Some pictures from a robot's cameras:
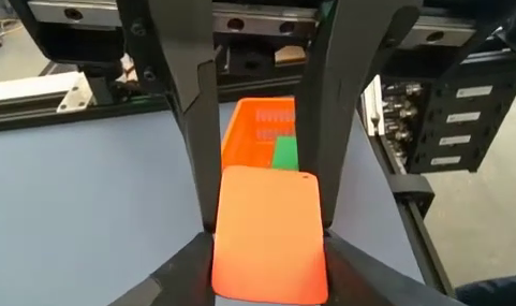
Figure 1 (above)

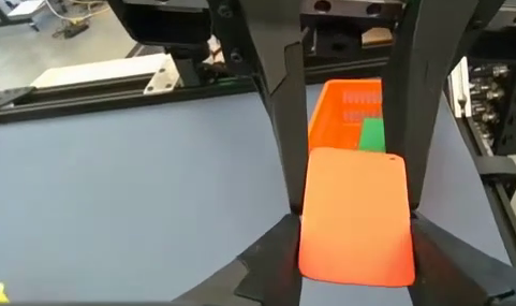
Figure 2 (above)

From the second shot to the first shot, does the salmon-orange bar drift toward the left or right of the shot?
Left
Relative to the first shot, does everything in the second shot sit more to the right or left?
Right
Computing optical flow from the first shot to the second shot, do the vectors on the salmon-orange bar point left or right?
Right
